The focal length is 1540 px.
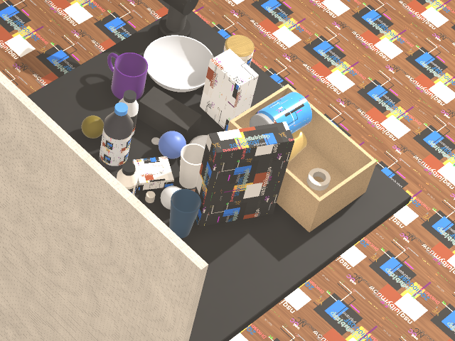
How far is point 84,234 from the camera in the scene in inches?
127.87

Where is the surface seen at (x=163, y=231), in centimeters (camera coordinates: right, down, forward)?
(-12.5, 11.9, 301.1)

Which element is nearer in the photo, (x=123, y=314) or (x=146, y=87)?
(x=123, y=314)

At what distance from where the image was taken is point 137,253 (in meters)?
3.12

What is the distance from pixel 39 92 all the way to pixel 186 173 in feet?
1.46

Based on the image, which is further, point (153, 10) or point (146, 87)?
point (153, 10)

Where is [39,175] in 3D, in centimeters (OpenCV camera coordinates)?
(-39.9, 1.0, 326.3)

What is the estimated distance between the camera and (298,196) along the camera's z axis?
140.77 inches

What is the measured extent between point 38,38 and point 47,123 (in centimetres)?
169.1

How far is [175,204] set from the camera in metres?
3.52

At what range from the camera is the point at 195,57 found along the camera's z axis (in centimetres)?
388.2

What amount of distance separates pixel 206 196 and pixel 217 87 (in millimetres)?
343

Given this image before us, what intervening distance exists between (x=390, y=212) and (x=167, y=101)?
23.62 inches

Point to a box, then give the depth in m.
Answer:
(227, 88), 3.676 m

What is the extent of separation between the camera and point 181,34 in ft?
12.81

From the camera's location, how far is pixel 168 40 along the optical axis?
387.4 cm

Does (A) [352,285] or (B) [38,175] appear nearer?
(B) [38,175]

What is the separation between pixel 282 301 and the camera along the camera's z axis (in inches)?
169.50

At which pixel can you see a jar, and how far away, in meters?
[285, 111], 3.623 meters
